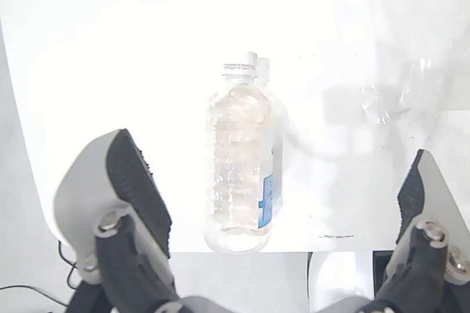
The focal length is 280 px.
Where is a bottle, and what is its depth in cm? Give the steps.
Pixel: (237, 113)
Endpoints: (238, 253), (240, 56)
Apparent size = √((240 - 238)² + (253 - 56)²) = 197 px
Physical size ≈ 17.2 cm
Depth = focal length × physical size / apparent size = 280 × 17.2 / 197 = 24.4 cm
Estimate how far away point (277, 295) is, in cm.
107.1
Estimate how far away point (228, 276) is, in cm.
107.2
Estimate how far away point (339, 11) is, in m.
0.258
